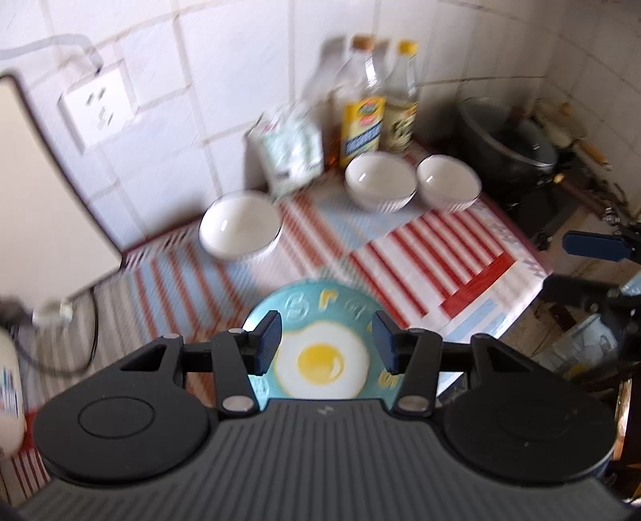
Q: In terms of distance to the camera, which is greater: point (408, 242) or point (531, 95)?
A: point (531, 95)
Q: In terms of distance to the camera, which is greater: point (189, 147) or point (325, 103)?
A: point (325, 103)
Q: In terms of distance to the camera, which is greater: point (489, 292) or point (345, 364)?
A: point (489, 292)
